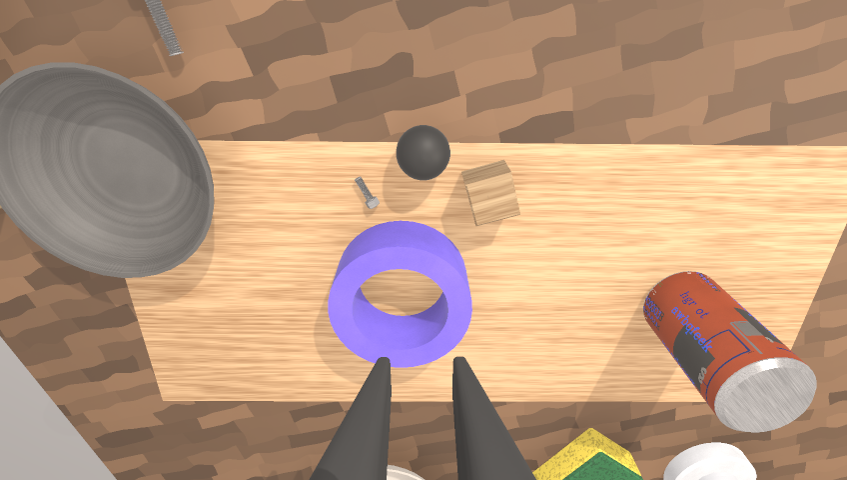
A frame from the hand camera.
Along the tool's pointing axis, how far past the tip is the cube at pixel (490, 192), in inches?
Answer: 8.2 in
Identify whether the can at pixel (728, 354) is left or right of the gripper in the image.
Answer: right
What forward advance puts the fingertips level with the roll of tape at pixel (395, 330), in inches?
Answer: 8.5 in
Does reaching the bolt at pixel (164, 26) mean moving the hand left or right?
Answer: left
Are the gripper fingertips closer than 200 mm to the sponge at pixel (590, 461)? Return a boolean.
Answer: false
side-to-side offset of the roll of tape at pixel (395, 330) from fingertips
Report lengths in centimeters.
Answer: left: 2.3 cm
